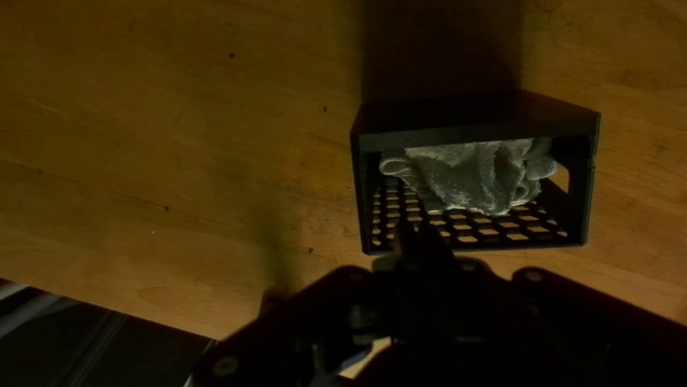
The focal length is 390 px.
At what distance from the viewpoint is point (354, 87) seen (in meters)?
0.345

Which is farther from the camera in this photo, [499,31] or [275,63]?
[275,63]

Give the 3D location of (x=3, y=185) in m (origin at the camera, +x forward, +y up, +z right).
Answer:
(0.416, 0.011, -0.360)

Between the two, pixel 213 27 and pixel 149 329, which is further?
pixel 149 329

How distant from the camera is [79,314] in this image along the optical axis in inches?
37.81

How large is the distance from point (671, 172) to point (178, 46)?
44.6 cm

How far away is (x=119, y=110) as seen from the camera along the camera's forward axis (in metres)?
0.373

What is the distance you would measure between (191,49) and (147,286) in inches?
10.44

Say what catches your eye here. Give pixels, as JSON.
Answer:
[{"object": "towel", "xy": [477, 177]}, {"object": "basket", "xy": [445, 120]}]

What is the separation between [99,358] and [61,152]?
27.80 inches

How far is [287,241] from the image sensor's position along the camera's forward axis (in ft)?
1.335

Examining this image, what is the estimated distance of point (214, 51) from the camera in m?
0.345

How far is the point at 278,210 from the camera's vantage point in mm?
396

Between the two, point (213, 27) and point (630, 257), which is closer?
point (213, 27)

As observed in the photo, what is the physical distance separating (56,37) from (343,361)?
400mm

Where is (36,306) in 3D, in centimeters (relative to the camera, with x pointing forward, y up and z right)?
(91.9, -25.7, -72.0)

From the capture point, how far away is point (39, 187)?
413 mm

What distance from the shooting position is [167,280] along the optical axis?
1.440ft
